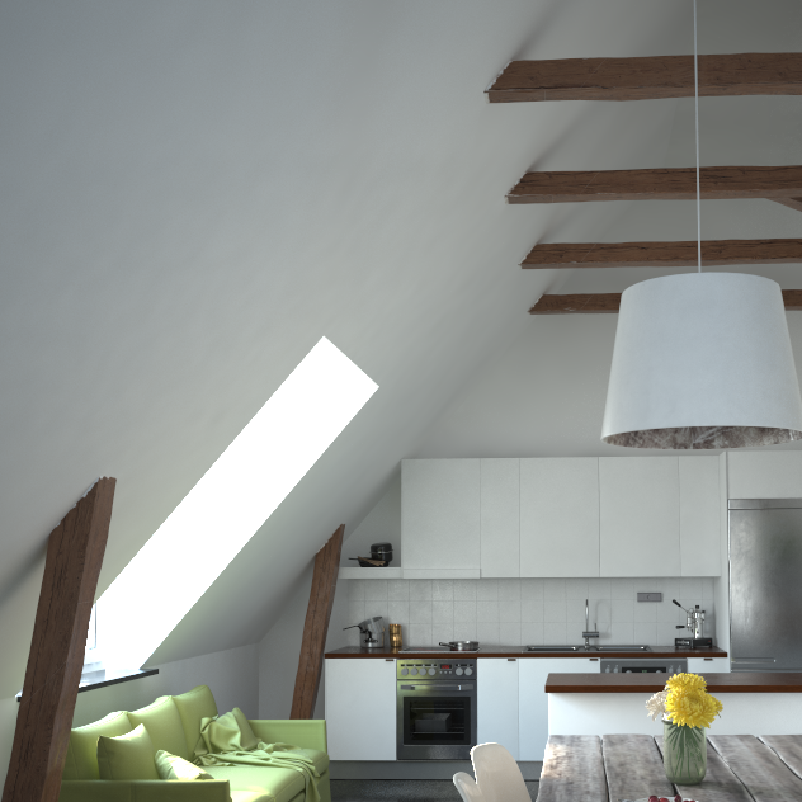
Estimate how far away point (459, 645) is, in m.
8.528
